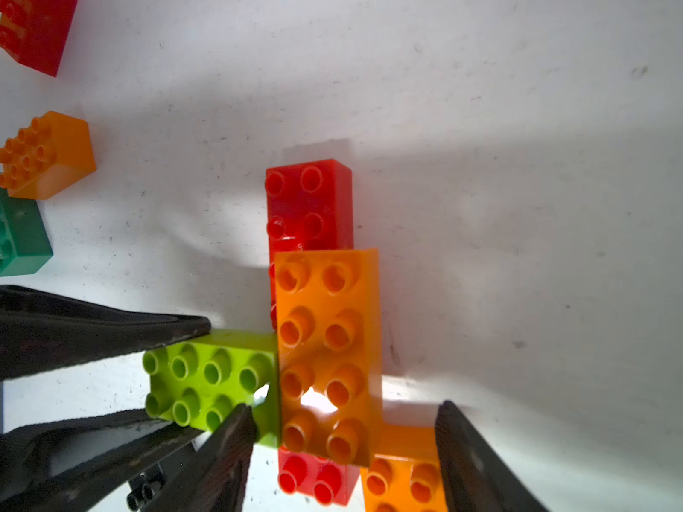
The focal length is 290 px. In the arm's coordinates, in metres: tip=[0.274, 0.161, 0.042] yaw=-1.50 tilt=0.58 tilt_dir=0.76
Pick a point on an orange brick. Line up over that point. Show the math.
Orange brick: pixel (329, 332)
Where the gripper would land: (347, 416)
Error right in the picture ≈ -0.003 m
Error up in the picture ≈ 0.028 m
Picture right, in the arm's axes = (cos(yaw), sin(yaw)) = (cos(-1.50), sin(-1.50)) = (0.071, -0.997)
Picture up, in the arm's axes = (-sin(yaw), cos(yaw)) = (0.997, 0.071)
Move = error right × picture right + error up × picture up = -0.003 × (0.071, -0.997) + 0.028 × (0.997, 0.071) = (0.028, 0.005) m
Goal = tip + move = (0.274, 0.161) + (0.028, 0.005) = (0.302, 0.166) m
Length of the move = √(0.028² + 0.005²) = 0.028 m
Already lined up (within 0.02 m)? 0.028 ≥ 0.02, so no
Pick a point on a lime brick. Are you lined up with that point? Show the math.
Lime brick: pixel (209, 377)
Where the gripper would land: (347, 416)
Error right in the picture ≈ -0.051 m
Error up in the picture ≈ 0.008 m
Picture right, in the arm's axes = (cos(yaw), sin(yaw)) = (cos(-1.50), sin(-1.50)) = (0.071, -0.997)
Picture up, in the arm's axes = (-sin(yaw), cos(yaw)) = (0.997, 0.071)
Move = error right × picture right + error up × picture up = -0.051 × (0.071, -0.997) + 0.008 × (0.997, 0.071) = (0.004, 0.051) m
Goal = tip + move = (0.274, 0.161) + (0.004, 0.051) = (0.278, 0.212) m
Length of the move = √(0.004² + 0.051²) = 0.051 m
Lined up (within 0.02 m)? 0.051 ≥ 0.02, so no
